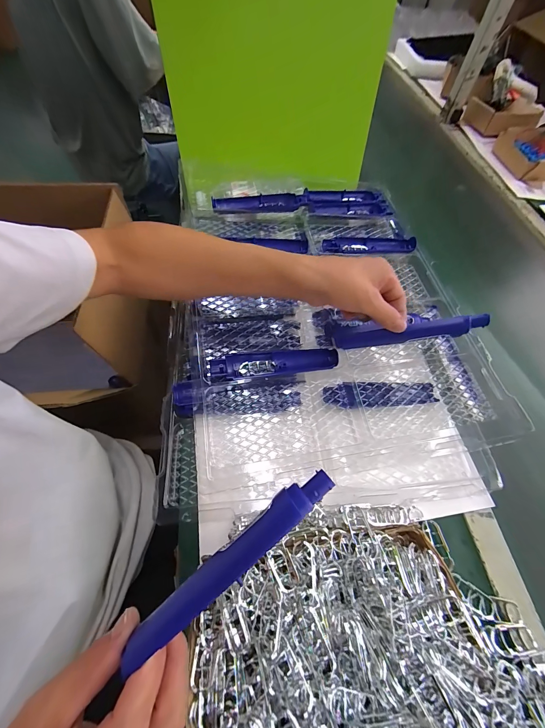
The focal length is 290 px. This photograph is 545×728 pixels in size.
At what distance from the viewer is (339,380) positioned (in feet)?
1.361

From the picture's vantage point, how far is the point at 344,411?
0.397 metres

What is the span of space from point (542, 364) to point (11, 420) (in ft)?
3.534

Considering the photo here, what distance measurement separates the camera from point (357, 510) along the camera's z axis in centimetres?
32.8

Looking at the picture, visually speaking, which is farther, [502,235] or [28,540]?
[502,235]

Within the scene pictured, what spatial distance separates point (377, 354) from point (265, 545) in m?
0.325

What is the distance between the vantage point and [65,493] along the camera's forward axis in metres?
0.331

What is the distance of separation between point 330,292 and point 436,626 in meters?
0.336

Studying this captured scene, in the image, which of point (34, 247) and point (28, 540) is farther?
point (28, 540)

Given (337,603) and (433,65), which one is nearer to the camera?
(337,603)

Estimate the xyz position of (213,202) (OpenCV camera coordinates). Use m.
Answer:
(-0.103, -0.280, 0.499)

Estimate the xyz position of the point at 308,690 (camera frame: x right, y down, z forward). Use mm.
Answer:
(29, 270, 238)

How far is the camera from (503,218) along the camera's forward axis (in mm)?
708

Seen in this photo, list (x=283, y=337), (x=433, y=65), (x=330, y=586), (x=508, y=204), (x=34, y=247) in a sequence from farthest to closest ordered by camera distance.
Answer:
(x=433, y=65)
(x=508, y=204)
(x=283, y=337)
(x=330, y=586)
(x=34, y=247)

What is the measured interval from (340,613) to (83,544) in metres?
0.289

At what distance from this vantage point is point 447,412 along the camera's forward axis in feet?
1.310

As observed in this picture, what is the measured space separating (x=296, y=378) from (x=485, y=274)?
0.725 m

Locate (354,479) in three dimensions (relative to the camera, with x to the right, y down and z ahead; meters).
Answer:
(0.104, 0.146, 0.365)

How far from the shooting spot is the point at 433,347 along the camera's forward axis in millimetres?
447

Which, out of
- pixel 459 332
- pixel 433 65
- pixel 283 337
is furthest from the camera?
pixel 433 65

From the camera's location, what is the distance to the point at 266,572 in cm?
28.7

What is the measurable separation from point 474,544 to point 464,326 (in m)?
0.263

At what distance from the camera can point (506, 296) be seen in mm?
775
